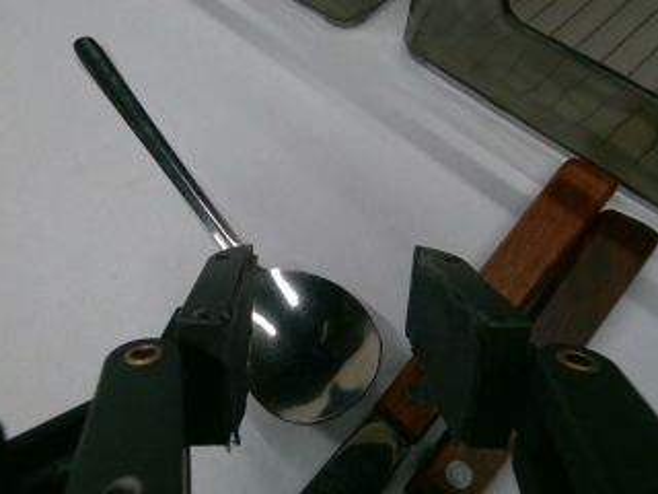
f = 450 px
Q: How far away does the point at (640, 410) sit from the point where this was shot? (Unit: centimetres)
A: 5.5
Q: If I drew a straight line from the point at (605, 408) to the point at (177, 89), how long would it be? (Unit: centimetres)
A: 16.7
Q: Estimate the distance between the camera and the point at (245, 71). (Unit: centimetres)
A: 17.3
